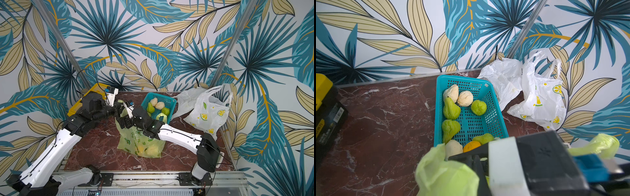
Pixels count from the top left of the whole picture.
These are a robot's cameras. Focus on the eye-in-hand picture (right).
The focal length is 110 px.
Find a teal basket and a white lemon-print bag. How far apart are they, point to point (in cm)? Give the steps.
Teal basket: pixel (475, 121), depth ≈ 52.0 cm
White lemon-print bag: pixel (542, 102), depth ≈ 56.6 cm
Difference across the image ≈ 35.5 cm
Depth difference = 56.6 − 52.0 = 4.6 cm
Total distance = √(difference across the image² + depth difference²) = √(35.5² + 4.6²) = 35.8 cm
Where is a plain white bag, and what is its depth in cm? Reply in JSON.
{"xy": [503, 80], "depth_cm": 58.1}
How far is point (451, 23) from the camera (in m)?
0.487
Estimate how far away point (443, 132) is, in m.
0.411
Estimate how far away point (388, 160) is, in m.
0.346
